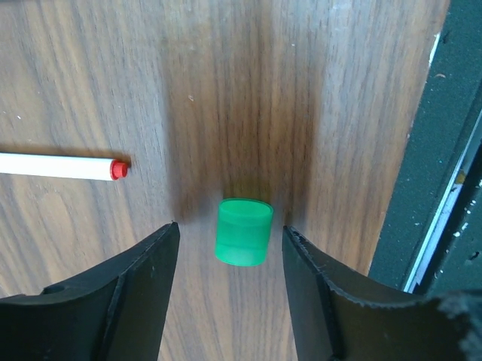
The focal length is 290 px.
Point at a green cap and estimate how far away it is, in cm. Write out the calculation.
Position in the image: (245, 219)
Endpoints: (239, 266), (247, 199)
Size in the image = sqrt((247 - 239)^2 + (266 - 199)^2) = 67 px
Actual size: about 3.3 cm
Distance from the camera = focal length * actual size / size in the image = 290 * 3.3 / 67 = 14.3 cm
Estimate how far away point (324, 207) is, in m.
0.15
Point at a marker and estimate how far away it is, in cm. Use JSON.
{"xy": [27, 165], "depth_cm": 13.5}
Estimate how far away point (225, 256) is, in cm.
14.5
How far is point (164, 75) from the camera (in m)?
0.12
